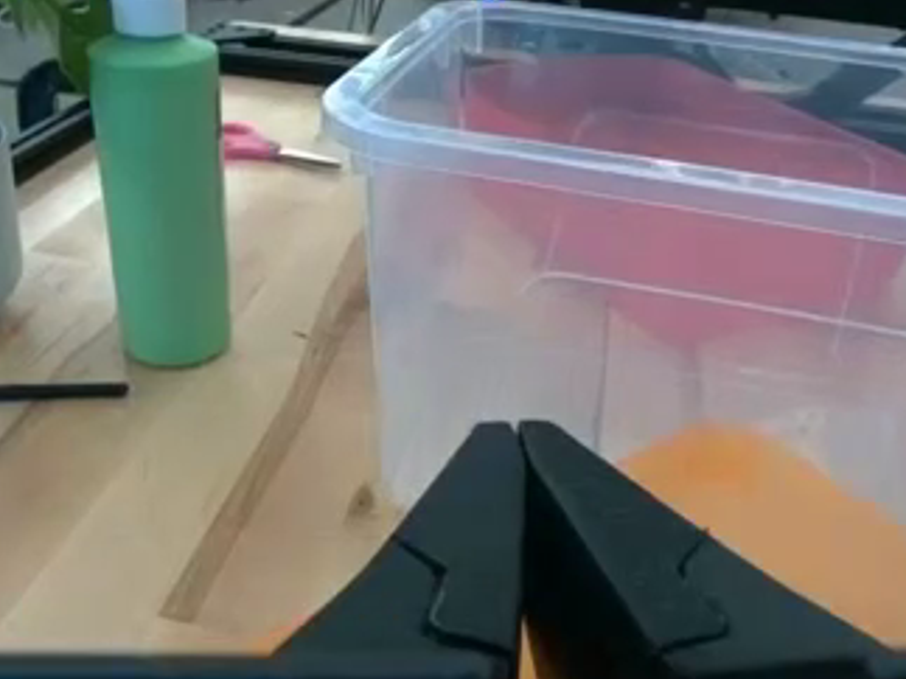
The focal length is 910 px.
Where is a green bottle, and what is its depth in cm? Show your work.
Pixel: (155, 65)
Edges: (99, 168), (220, 162)
Span in pixels = √((220 − 99)² + (168 − 162)²) = 121 px
Real span ≈ 4.7 cm
Distance = focal length × real span ÷ span in pixels = 910 × 4.7 ÷ 121 = 35.3 cm
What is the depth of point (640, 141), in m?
0.401
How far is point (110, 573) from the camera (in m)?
0.297
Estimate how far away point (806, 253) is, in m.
0.233
